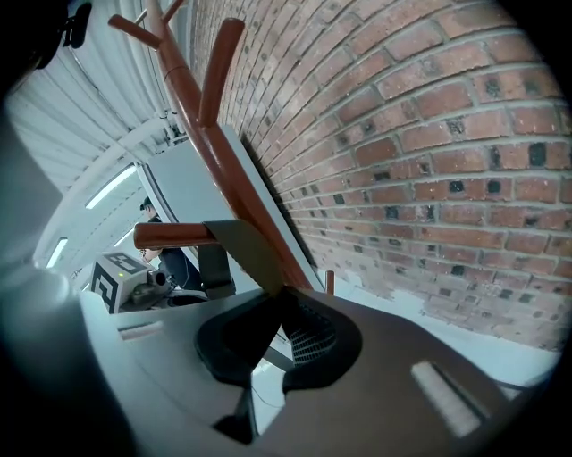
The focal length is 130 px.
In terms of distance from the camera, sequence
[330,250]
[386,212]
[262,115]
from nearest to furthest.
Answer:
1. [386,212]
2. [262,115]
3. [330,250]

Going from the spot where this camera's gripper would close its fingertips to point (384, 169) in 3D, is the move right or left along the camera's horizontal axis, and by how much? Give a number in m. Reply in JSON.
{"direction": "right", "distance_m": 0.251}

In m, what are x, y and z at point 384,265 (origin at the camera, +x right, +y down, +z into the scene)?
(0.385, 0.154, 0.457)

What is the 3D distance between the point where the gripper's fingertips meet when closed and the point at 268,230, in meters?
0.056

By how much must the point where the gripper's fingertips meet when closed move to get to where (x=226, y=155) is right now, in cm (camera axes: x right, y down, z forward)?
(-4.7, -11.7, 0.4)

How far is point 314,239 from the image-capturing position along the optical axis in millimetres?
810

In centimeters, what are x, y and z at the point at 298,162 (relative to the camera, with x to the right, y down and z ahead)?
(4.8, -26.1, 52.3)

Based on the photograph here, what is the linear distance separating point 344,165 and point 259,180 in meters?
0.488

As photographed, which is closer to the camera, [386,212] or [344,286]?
[386,212]

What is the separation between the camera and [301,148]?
46.3cm

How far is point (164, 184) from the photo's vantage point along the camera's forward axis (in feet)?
1.660

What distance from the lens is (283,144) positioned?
521 mm

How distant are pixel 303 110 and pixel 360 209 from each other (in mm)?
367

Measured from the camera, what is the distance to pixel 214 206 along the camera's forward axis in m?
0.627

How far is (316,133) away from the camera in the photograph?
37.2 cm

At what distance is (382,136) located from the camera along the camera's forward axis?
0.238 metres

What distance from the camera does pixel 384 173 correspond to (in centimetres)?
28.7

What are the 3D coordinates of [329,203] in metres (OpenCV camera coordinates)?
(0.171, -0.092, 0.524)

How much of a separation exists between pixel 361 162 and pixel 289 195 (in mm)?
458

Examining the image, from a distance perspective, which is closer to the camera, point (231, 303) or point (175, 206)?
point (231, 303)

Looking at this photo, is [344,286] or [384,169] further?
[344,286]

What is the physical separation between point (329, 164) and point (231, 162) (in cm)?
38.3

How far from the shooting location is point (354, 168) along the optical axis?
35.0 cm

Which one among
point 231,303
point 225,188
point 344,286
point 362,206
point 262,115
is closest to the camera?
point 231,303

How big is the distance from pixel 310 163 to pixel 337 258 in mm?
514

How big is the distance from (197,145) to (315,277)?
103.2 centimetres

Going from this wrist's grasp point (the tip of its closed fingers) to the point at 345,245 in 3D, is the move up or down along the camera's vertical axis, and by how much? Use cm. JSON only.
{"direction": "down", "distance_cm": 3.3}
